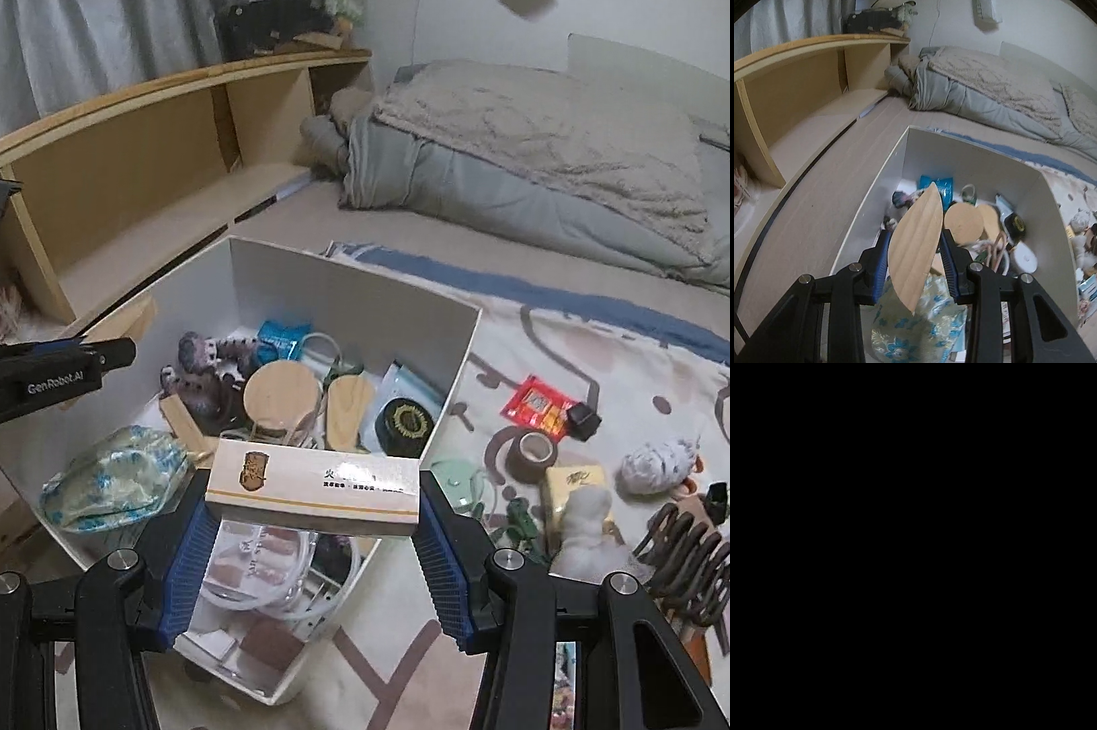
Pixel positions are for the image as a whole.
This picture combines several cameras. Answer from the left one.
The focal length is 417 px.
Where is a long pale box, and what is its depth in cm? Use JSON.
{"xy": [316, 493], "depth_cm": 10.0}
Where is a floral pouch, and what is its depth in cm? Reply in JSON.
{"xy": [118, 476], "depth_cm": 24.6}
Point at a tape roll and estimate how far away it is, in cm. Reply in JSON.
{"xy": [534, 453], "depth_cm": 29.9}
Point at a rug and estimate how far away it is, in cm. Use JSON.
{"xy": [615, 375], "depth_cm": 35.6}
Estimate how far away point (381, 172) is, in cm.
67.4
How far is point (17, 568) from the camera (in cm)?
25.2
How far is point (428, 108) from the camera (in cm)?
63.1
